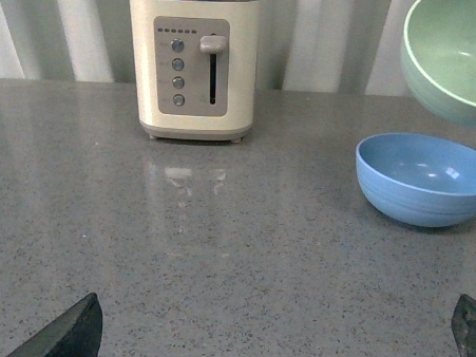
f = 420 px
If the hand keeps moving straight where it points, how far until the fingertips are level with the blue bowl near (437, 171)? In inches, please.
about 13.3 inches
Is the gripper to the left of the green bowl near (470, 72) in the image? Write 1 for yes and 0 for no.
1
Report the depth value at the green bowl near (470, 72). In inches, please.
about 15.8 inches
